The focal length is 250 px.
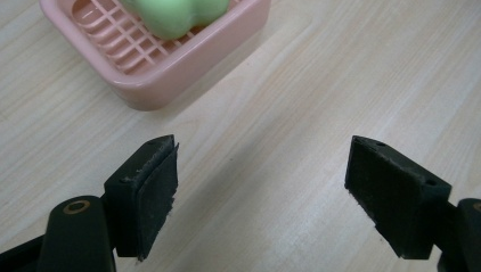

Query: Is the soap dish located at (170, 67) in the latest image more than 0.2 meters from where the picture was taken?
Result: no
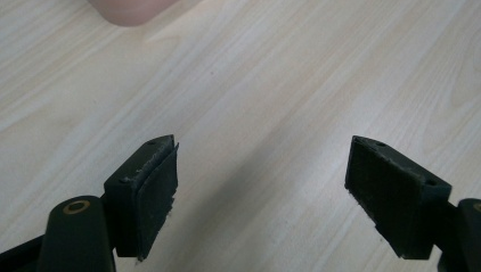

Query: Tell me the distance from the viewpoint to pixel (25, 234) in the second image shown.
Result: ~0.126 meters
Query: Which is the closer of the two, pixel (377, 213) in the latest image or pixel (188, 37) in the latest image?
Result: pixel (377, 213) in the latest image
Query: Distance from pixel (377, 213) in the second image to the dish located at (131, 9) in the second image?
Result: ~0.160 meters
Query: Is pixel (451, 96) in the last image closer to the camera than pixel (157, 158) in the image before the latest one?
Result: no
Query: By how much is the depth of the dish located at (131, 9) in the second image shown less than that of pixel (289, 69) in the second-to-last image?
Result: 0.031 meters
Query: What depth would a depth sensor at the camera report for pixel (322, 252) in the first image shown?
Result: ~0.153 meters
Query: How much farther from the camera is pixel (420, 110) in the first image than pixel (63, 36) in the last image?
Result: 0.029 meters
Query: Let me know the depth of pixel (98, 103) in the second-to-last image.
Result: ~0.155 meters
